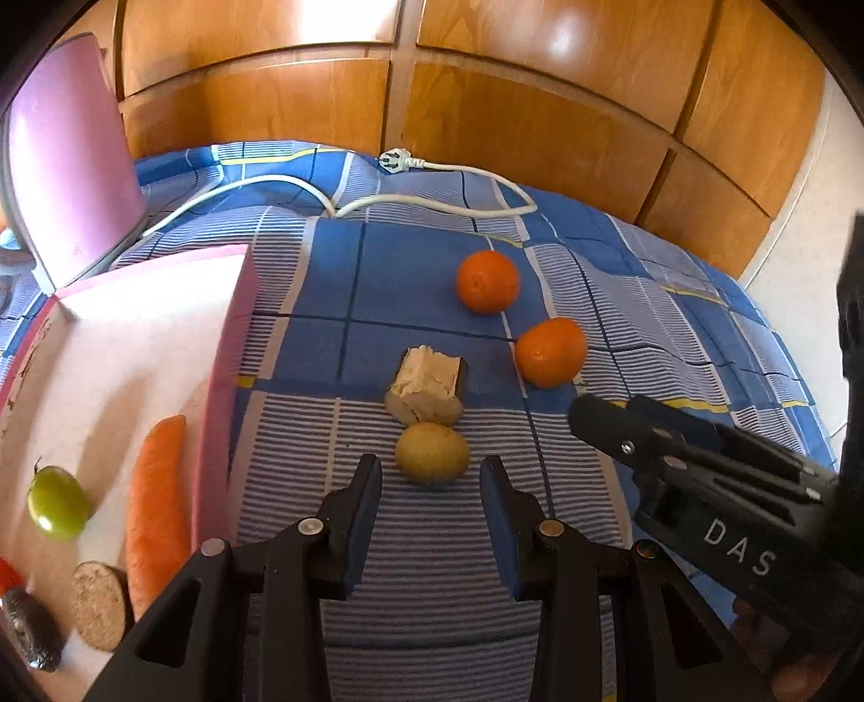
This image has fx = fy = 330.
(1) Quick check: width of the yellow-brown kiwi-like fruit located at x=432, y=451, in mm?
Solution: ~29 mm.
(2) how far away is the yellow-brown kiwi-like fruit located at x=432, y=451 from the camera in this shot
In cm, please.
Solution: ~11.9 cm.
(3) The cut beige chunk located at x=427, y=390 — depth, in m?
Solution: ~0.128 m.
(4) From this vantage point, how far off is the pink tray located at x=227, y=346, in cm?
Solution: ~12.2 cm.
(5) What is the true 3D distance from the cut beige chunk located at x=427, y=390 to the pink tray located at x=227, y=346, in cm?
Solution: ~8.7 cm.
